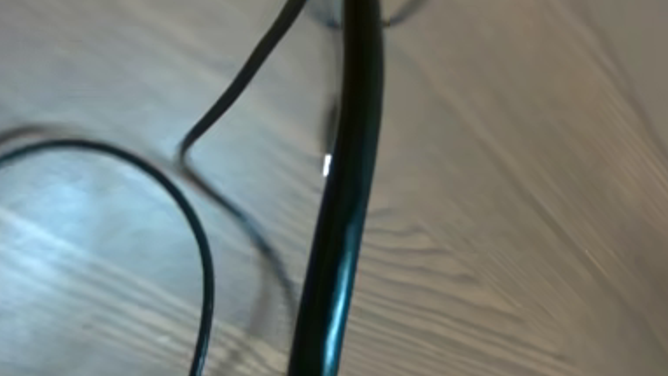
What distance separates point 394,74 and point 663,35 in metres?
0.27

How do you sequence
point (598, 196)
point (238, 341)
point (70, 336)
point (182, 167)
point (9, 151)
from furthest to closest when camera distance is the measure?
point (598, 196) > point (238, 341) > point (182, 167) > point (70, 336) > point (9, 151)

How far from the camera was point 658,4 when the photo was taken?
476mm

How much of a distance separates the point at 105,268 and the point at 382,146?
0.19 metres

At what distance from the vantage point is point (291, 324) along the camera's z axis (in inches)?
13.78

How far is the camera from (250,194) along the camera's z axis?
0.32 metres

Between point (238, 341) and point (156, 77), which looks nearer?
point (156, 77)

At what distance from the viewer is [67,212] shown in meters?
0.26

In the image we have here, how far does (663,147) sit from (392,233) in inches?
15.55

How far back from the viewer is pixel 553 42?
482 mm

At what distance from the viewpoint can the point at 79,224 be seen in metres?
0.27

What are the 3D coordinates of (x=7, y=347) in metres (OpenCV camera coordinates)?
(-0.153, 0.074, 0.253)

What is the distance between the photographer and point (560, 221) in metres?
0.52

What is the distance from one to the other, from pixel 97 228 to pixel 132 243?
0.02 meters

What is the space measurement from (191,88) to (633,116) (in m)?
0.46

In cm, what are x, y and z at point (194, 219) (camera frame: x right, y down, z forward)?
(-7.5, 1.7, 30.3)

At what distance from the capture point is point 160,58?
285 millimetres

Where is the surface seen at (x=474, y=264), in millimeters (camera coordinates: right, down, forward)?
(111, 62, 454)

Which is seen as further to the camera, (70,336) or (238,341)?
(238,341)

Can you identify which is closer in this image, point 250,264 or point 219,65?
point 219,65

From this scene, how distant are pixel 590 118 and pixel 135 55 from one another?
0.41 metres

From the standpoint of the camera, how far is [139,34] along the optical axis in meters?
0.28

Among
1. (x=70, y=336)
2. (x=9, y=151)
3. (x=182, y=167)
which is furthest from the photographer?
(x=182, y=167)
